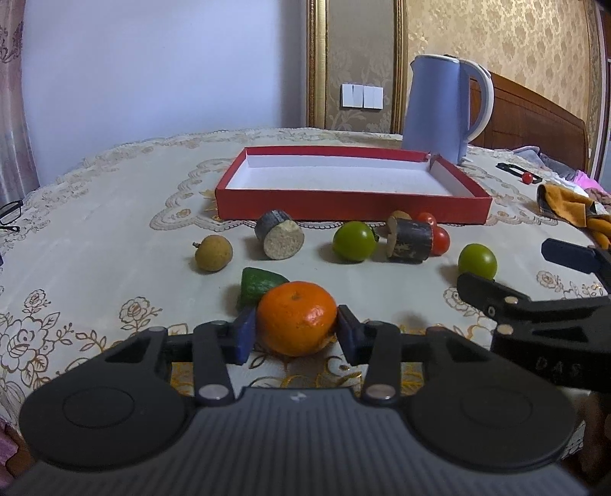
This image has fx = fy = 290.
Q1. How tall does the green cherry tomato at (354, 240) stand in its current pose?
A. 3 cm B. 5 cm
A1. A

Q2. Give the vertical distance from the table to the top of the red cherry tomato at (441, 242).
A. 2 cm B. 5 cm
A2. A

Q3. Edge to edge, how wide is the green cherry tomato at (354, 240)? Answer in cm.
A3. 3 cm.

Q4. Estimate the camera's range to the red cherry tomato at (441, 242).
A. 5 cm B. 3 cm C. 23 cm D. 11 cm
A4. C

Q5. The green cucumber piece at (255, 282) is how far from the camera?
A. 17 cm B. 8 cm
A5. A

